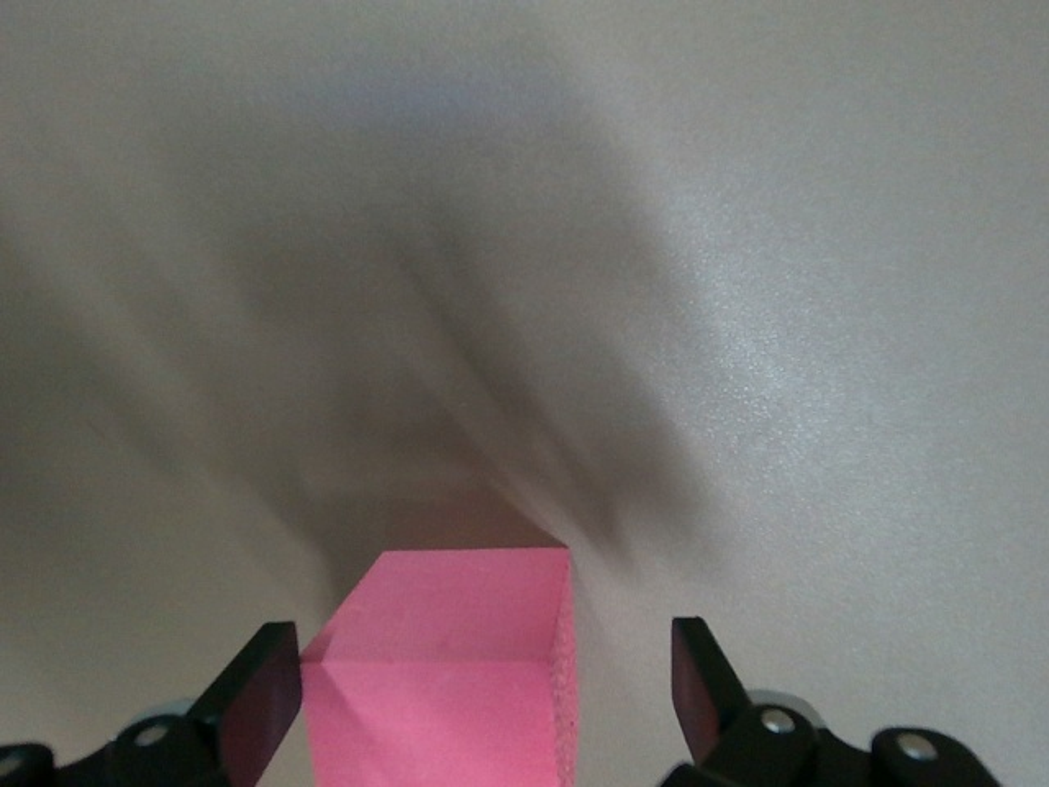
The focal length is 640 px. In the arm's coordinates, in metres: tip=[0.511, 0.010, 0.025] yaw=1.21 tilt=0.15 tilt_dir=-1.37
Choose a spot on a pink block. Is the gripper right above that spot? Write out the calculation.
Pink block: at (438, 676)
Spot straight below the gripper: (486, 627)
Offset right in the picture ≈ -0.004 m
Offset up in the picture ≈ 0.006 m, after correcting for the viewing angle (in raw pixels, the point is below the landing spot)
Picture right, in the arm's axes = (cos(yaw), sin(yaw)) = (cos(1.21), sin(1.21)) = (0.353, 0.936)
Picture up, in the arm's axes = (-sin(yaw), cos(yaw)) = (-0.936, 0.353)
Move = offset right * picture right + offset up * picture up = -0.004 * (0.353, 0.936) + 0.006 * (-0.936, 0.353) = (-0.007, -0.002) m
Target = tip + move = (0.511, 0.010) + (-0.007, -0.002) = (0.504, 0.008) m
Distance to move = sqrt((-0.007)^2 + (-0.002)^2) = 0.007 m
Lined up (within 0.02 m)? 0.007 < 0.02, so yes
